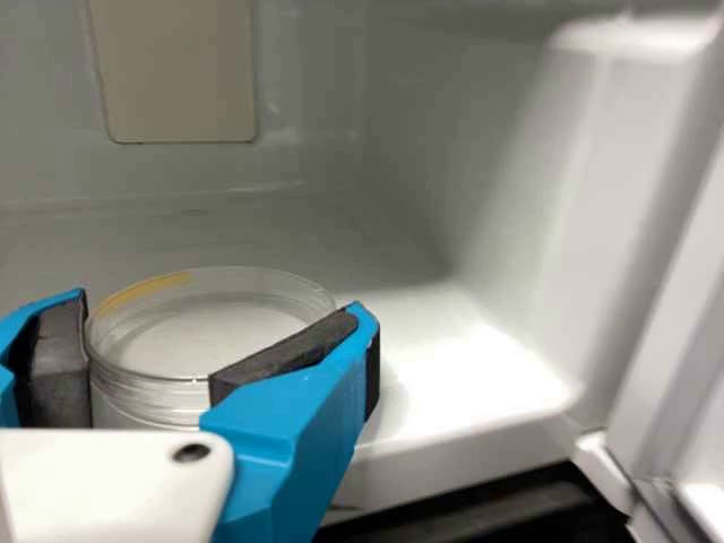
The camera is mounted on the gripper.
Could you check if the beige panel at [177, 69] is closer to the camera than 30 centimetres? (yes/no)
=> no
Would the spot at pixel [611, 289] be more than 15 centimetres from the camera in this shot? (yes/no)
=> yes
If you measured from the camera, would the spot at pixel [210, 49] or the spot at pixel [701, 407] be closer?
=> Between the spot at pixel [210, 49] and the spot at pixel [701, 407], the one more in the foreground is the spot at pixel [701, 407].
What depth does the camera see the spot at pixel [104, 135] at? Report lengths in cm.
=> The camera sees the spot at pixel [104, 135] at a depth of 37.2 centimetres.
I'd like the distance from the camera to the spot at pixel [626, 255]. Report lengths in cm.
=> The z-distance from the camera to the spot at pixel [626, 255] is 19.8 centimetres.
